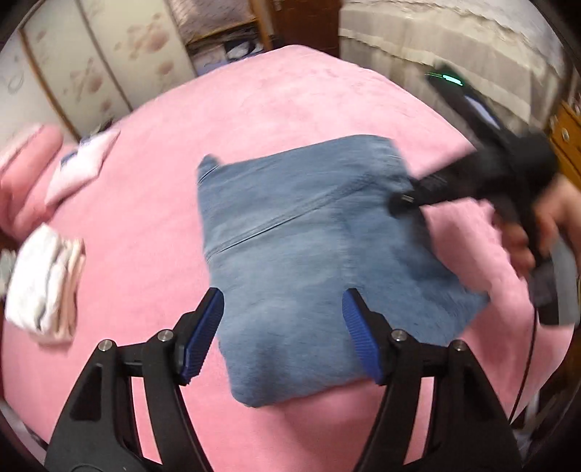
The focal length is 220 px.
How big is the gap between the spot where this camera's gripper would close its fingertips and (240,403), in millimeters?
248

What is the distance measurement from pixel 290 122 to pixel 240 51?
2.12 meters

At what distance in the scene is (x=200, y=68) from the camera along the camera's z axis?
1.76 meters

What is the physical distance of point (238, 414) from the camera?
0.793ft

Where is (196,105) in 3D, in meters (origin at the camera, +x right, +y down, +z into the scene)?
(-0.374, -0.536, 0.762)

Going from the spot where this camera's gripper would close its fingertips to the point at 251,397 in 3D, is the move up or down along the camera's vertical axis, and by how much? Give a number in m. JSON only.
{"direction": "down", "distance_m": 0.161}

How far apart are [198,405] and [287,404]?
0.14 m

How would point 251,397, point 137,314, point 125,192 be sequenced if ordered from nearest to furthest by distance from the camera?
point 251,397, point 137,314, point 125,192

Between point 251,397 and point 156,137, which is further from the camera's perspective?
point 156,137

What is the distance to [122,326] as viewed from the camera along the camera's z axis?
33.8 cm

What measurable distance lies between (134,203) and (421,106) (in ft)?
2.91

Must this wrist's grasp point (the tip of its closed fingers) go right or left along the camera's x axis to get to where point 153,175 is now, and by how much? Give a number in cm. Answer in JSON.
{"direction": "left", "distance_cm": 39.5}

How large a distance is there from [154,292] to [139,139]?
2.448 ft

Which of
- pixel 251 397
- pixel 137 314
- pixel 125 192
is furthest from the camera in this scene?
pixel 125 192

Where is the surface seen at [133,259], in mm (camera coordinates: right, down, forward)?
(-346, 55, 418)

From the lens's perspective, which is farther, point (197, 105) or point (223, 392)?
point (197, 105)

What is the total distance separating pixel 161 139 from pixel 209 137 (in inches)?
10.06

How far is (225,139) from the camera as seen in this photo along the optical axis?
0.56 metres

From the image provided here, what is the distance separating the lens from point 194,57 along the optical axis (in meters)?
1.64

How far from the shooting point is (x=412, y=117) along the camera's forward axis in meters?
0.48

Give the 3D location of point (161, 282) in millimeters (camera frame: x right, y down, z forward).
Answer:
(-243, 91, 377)

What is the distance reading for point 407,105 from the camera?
513 mm

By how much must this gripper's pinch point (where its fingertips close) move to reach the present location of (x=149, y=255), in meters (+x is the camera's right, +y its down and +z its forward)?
(-0.295, 0.009, 0.285)

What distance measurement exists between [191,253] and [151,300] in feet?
0.41

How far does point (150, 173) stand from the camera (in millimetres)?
568

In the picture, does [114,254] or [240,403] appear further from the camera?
[114,254]

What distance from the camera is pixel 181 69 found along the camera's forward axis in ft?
5.29
